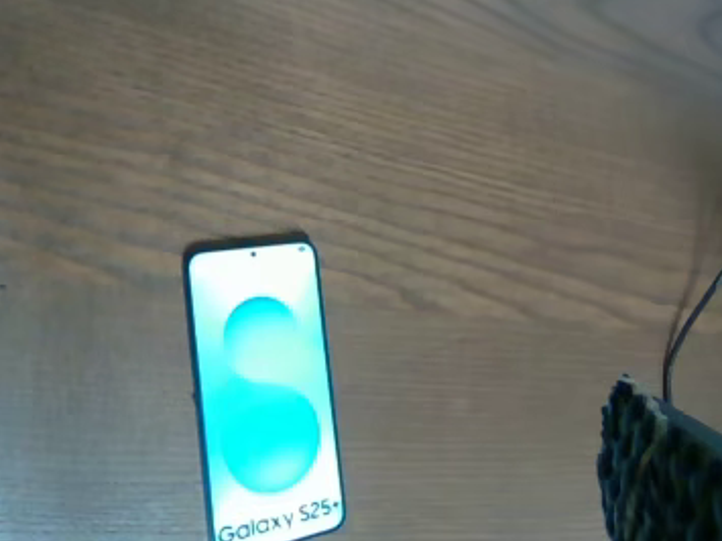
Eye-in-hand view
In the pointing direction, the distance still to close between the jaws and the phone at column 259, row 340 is 21.1 centimetres.
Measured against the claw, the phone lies left.
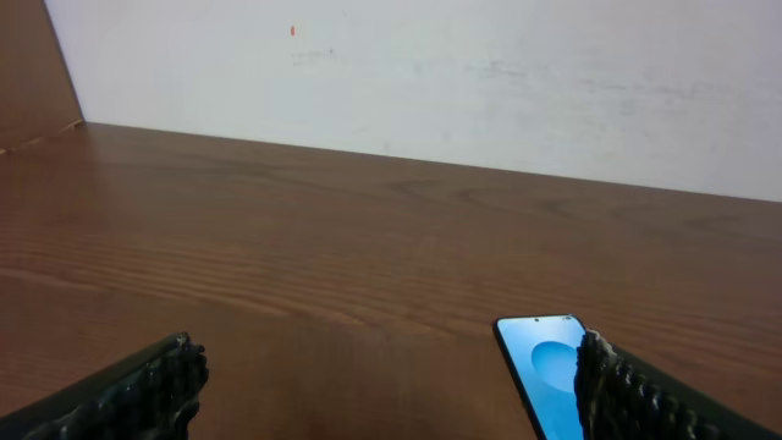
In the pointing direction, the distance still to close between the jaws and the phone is 16.5 centimetres.
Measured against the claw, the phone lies right.
